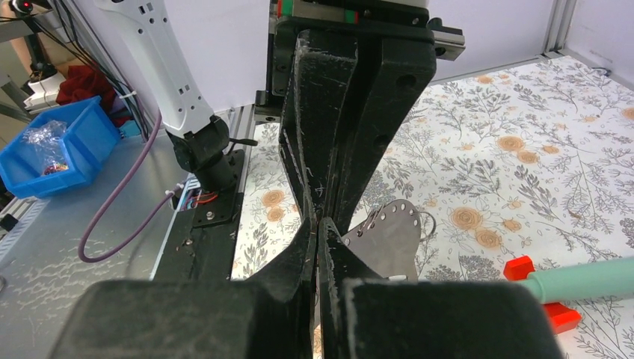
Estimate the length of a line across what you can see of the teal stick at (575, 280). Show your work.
Actual span ≈ 3.1 cm
Edges: (574, 266), (577, 299)
Span in pixels = √((577 - 574)² + (299 - 266)²) = 33 px
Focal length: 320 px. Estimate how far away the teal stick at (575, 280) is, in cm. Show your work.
Depth = focal length · actual span / span in pixels = 320 · 3.1 / 33 = 30.1 cm
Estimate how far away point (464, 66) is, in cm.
80.5
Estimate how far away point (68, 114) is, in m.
0.79
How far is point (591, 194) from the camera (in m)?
0.43
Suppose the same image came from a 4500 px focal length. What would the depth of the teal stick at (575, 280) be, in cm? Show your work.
Depth = focal length · actual span / span in pixels = 4500 · 3.1 / 33 = 422.7 cm
